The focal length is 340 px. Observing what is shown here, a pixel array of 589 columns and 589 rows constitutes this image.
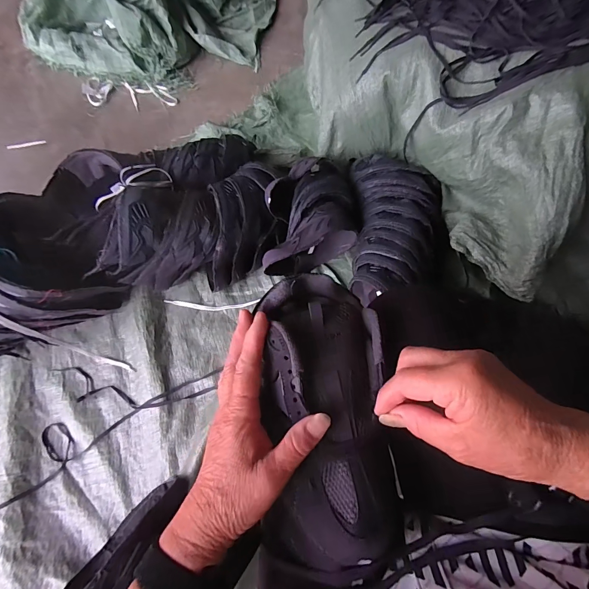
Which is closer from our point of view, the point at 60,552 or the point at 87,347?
the point at 60,552

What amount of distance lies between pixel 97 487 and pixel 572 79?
1110 mm

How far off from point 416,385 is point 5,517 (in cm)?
82.0

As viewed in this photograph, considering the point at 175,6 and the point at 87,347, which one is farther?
the point at 175,6

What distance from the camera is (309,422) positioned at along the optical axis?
25.8 cm

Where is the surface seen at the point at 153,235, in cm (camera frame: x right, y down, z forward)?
(-25.6, -11.2, 68.0)

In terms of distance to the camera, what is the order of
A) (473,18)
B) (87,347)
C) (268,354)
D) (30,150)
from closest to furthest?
(268,354), (473,18), (87,347), (30,150)

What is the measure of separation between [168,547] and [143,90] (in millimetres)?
1247

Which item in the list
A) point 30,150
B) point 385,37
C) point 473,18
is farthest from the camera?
point 30,150

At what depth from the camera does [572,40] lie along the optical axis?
51.9cm

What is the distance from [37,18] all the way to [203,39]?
53.7 cm

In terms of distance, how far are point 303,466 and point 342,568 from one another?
7.5cm

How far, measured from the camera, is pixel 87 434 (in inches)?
29.30

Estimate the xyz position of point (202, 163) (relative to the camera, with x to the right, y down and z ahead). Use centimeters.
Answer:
(-19.4, -29.1, 78.6)

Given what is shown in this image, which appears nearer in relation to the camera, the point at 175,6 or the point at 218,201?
the point at 218,201

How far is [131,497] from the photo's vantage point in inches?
27.35

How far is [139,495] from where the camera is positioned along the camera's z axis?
698 millimetres

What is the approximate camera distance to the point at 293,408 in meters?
0.275

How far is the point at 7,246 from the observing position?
0.728 m

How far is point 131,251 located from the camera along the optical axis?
67.2 cm

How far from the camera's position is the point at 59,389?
31.11 inches

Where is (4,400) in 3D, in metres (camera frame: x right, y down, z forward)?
(-0.587, 0.218, 0.788)

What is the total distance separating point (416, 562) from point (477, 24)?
790mm
